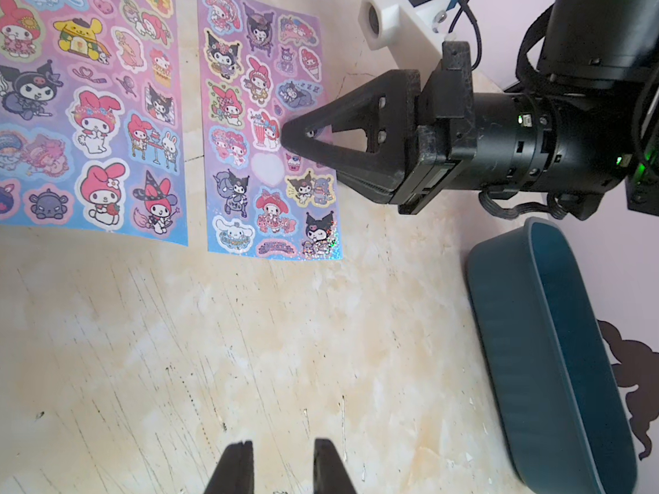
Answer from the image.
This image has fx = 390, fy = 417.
Suppose I mirror this picture across its vertical axis. Would the dark teal storage box seen at <566, 428> then appear on the right or left?
(A) left
(B) right
A

Could the gripper sweep through the whole right half of the photo and hit the dark teal storage box seen at <566, 428>?
(A) no
(B) yes
B

